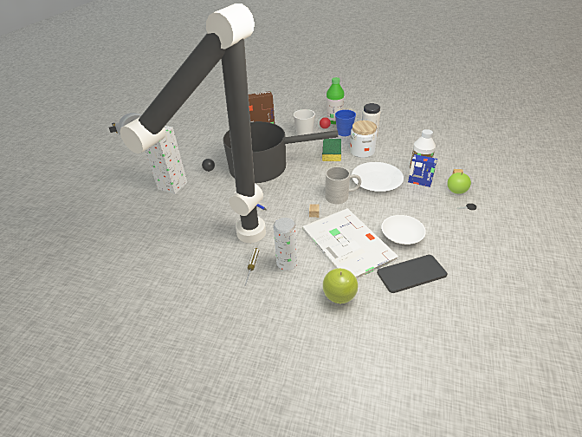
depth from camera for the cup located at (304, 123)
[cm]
137.9

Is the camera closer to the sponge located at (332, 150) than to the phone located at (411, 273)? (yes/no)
no

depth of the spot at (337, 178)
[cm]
116.3

